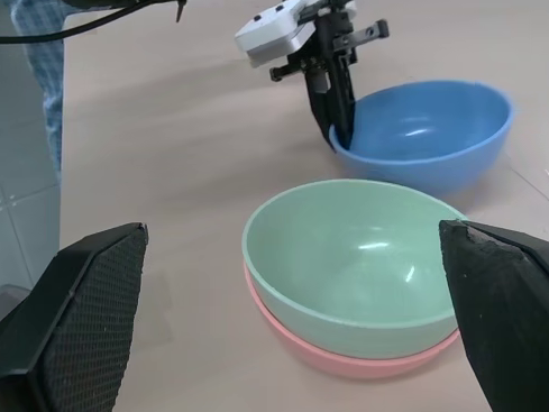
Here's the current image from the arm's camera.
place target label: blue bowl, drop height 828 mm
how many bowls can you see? there are three bowls.
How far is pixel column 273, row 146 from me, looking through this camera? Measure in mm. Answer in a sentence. Measured from the camera, pixel column 273, row 146 is 427 mm away.
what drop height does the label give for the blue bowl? the label gives a drop height of 828 mm.
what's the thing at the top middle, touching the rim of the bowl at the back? a black and white robot gripper
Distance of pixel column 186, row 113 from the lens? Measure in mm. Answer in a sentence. Pixel column 186, row 113 lies at roughly 467 mm from the camera.
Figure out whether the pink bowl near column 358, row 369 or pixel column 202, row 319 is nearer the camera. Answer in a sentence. Between pixel column 202, row 319 and the pink bowl near column 358, row 369, the lens is nearest to the pink bowl near column 358, row 369.
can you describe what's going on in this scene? a light-colored tabletop holds a mint-green bowl nested in a pink one, with a blue bowl behind them. a black and white robot gripper is at the blue bowl's rim, and two dark gripper fingers frame the view from the left and right edges. a bit of blue patterned fabric and a tiled floor show at the left.
